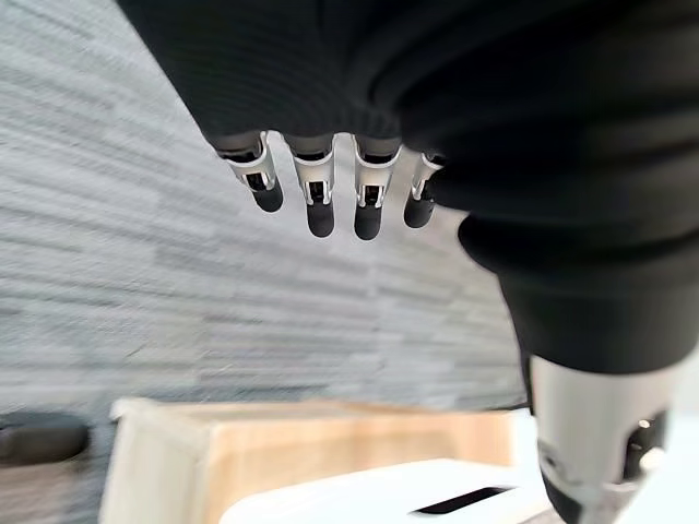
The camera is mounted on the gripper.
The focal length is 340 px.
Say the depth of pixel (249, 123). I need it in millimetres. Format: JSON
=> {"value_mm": 79}
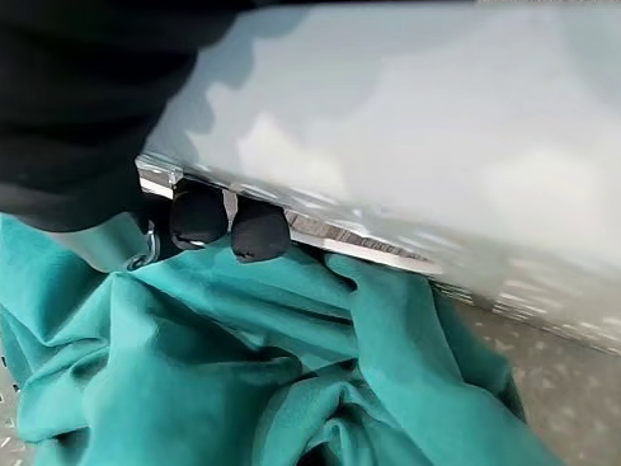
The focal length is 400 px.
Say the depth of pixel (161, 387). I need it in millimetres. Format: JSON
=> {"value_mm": 98}
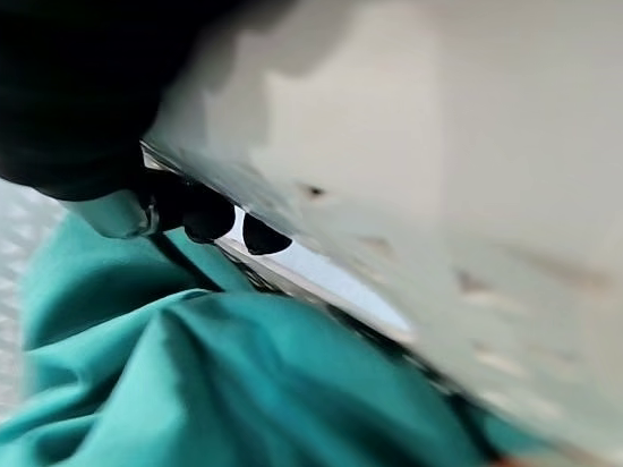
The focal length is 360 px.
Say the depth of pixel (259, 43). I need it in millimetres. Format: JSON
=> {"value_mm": 57}
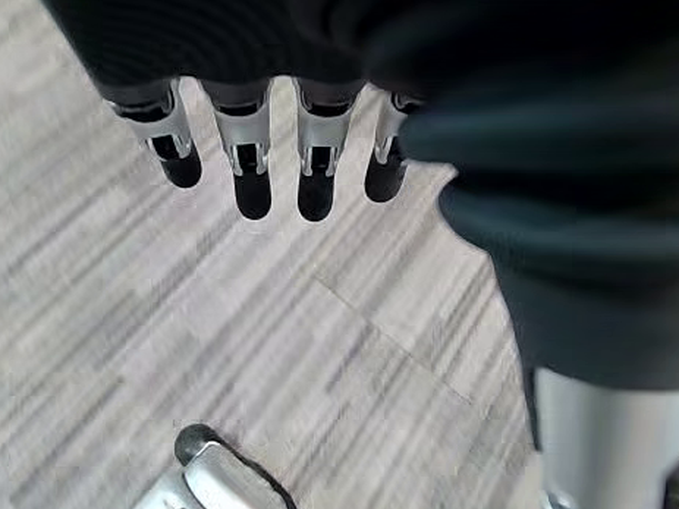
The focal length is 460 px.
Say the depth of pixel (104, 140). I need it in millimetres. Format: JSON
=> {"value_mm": 616}
